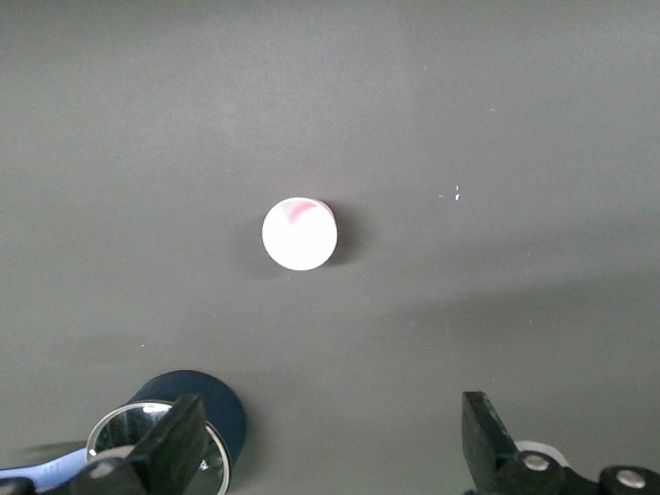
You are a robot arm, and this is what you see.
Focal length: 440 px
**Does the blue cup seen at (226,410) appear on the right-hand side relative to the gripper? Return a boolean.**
False

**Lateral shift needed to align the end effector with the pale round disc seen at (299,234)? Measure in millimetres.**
61 millimetres left.

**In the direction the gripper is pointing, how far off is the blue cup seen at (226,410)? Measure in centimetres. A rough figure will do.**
37 centimetres.

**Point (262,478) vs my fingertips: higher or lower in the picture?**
Lower.

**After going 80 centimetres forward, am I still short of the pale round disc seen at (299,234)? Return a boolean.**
False

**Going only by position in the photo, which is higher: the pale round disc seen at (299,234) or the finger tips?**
The pale round disc seen at (299,234).

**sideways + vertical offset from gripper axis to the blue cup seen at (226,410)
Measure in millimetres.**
162 millimetres left; 165 millimetres down.

